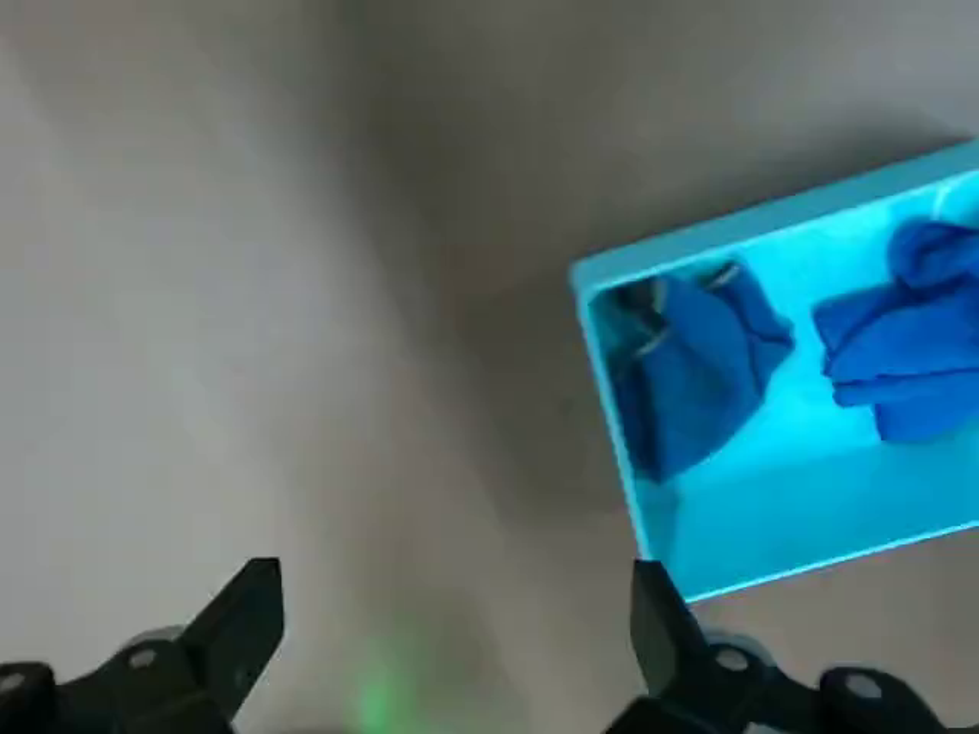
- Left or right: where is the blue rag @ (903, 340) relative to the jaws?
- right
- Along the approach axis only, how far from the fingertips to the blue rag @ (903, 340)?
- 27.5 cm
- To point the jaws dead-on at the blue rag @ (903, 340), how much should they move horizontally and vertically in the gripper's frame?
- right 29.6 cm; up 4.2 cm
